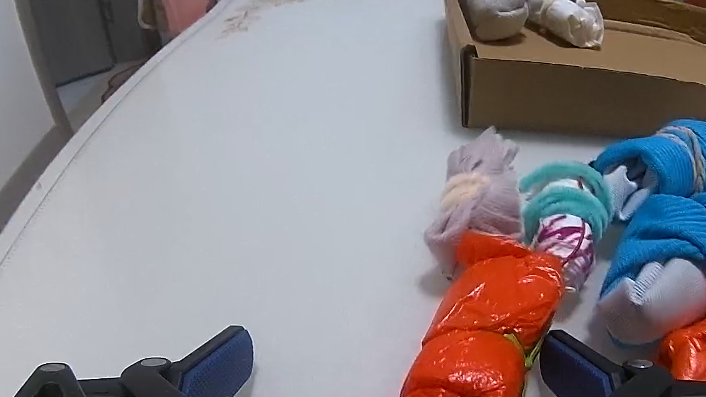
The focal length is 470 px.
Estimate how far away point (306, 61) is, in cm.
36.5
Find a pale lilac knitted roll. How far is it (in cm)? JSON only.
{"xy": [489, 168], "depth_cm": 17.8}
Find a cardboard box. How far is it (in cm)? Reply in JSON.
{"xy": [669, 60], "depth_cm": 37.3}
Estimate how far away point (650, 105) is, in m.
0.251
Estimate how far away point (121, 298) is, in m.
0.184
